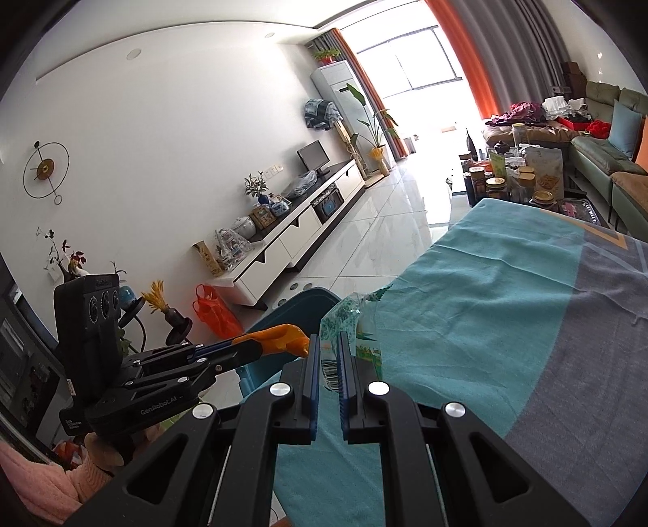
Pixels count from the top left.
Relative to the camera, pixel column 483, row 211 sits at a depth of 29.5 cm.
Pixel column 528, row 191 has a depth from the camera of 63.3 cm.
Pixel column 183, row 349 is at a depth of 18.6 cm.
The estimated distance from pixel column 300, row 130 to pixel column 528, row 191 is 255.0 cm.
Compared with pixel column 184, row 263, pixel column 300, row 130 is farther from the lens by 89.4 cm.
Between pixel column 145, row 390 and pixel column 423, row 247, the more distant from the lens is pixel column 423, row 247.
